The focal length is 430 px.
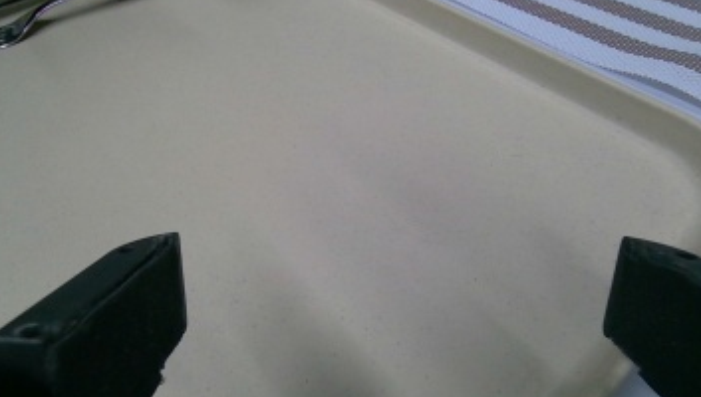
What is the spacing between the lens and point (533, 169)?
0.153m

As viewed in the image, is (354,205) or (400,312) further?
(354,205)

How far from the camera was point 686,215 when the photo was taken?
0.135 m

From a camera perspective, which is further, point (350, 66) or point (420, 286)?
point (350, 66)

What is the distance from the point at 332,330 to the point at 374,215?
0.043m

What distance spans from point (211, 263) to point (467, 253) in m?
0.086

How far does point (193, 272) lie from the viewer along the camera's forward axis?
14.6 centimetres

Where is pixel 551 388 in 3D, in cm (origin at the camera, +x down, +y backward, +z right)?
(5.0, -11.1, 5.3)

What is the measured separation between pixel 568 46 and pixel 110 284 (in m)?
0.201

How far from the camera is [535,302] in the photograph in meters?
0.125

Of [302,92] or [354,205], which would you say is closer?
[354,205]

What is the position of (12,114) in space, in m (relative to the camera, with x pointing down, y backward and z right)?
(-0.041, -0.212, -0.165)

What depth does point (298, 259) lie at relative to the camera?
0.144 metres

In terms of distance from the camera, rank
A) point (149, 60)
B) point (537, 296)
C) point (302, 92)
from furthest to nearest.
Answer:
point (149, 60)
point (302, 92)
point (537, 296)

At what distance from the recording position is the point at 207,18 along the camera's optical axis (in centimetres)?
23.8

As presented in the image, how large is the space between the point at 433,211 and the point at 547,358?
0.057 metres

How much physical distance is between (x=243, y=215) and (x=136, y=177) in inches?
2.11

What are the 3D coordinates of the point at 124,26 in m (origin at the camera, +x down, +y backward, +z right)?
(-0.097, -0.246, -0.128)

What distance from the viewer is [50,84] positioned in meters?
0.222

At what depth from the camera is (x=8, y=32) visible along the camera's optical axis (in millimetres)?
255

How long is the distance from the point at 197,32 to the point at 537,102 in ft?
0.570

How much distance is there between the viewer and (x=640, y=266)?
0.077 metres

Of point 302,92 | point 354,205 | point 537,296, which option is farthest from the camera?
point 302,92
